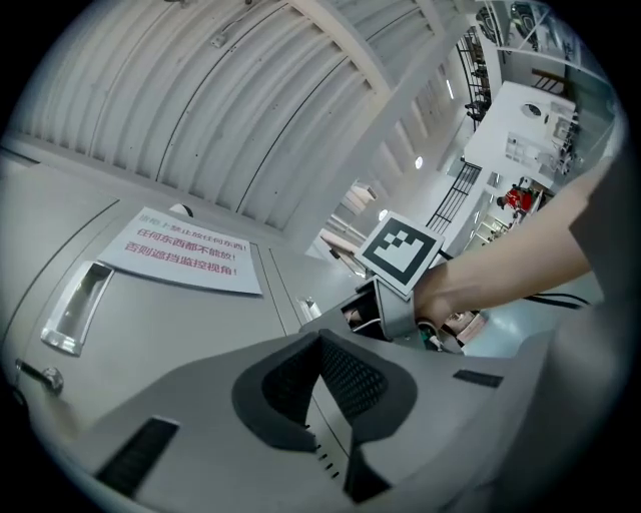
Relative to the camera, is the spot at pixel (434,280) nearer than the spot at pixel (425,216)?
Yep
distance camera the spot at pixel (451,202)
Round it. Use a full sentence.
In camera coordinates, the spot at pixel (451,202) has a depth of 471 centimetres.
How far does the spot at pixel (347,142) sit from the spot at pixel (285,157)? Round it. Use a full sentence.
Measured in 3D, the distance from the spot at pixel (285,157) to the spot at pixel (347,142) is 55 centimetres.
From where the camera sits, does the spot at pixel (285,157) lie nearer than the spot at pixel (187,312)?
Nope
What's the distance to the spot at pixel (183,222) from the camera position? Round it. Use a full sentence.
In this image, the depth of the spot at pixel (183,222) is roughly 21 centimetres.
